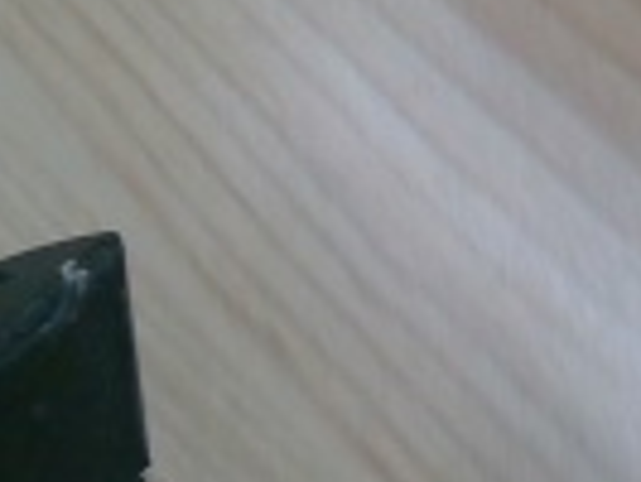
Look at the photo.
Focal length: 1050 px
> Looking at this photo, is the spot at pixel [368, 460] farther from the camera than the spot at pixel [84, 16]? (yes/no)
No
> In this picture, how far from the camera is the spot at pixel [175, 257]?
That's 0.156m.
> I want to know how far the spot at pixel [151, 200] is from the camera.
Maybe 0.160m.
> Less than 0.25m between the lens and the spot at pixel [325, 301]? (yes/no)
Yes
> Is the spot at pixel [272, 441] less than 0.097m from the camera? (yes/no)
No
